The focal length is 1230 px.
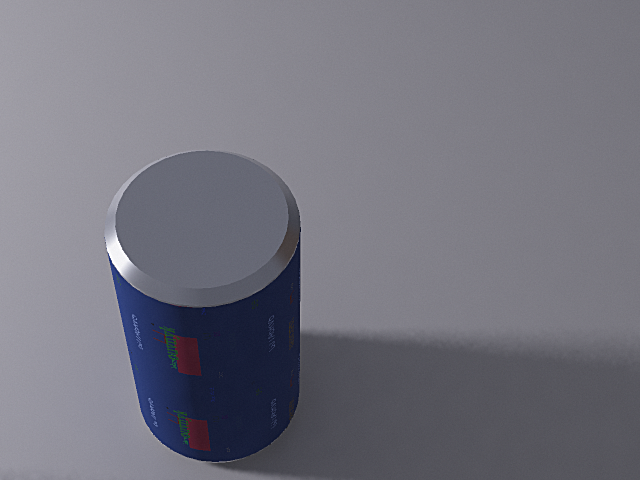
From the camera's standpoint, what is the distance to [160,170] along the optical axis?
1.389ft

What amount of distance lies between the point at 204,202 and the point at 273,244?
29mm

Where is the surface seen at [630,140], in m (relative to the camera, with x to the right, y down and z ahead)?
(0.151, -0.048, 0.597)

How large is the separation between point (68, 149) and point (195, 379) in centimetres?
19.4

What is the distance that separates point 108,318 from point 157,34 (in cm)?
17.4

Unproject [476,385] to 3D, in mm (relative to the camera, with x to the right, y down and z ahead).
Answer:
(66, 61, 515)

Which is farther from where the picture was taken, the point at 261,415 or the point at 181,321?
the point at 261,415

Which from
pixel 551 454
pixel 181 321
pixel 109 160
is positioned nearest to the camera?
pixel 181 321

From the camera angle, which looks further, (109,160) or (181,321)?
(109,160)

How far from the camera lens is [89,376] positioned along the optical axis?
51.4cm

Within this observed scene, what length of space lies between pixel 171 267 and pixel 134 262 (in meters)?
0.012

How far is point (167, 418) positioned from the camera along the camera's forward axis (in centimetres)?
46.7

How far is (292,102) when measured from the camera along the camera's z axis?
0.608 m

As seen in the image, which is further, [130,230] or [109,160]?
[109,160]

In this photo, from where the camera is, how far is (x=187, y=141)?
59.1 centimetres

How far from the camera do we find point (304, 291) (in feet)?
1.776

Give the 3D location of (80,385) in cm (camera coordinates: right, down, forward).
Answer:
(-10.0, 6.1, 51.2)

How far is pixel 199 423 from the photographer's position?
0.461 metres

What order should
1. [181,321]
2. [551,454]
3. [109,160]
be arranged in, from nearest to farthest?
[181,321] → [551,454] → [109,160]

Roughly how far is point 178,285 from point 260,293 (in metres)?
0.027

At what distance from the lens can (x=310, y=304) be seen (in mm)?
537

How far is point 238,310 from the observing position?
40.3 centimetres

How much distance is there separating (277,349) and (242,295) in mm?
48
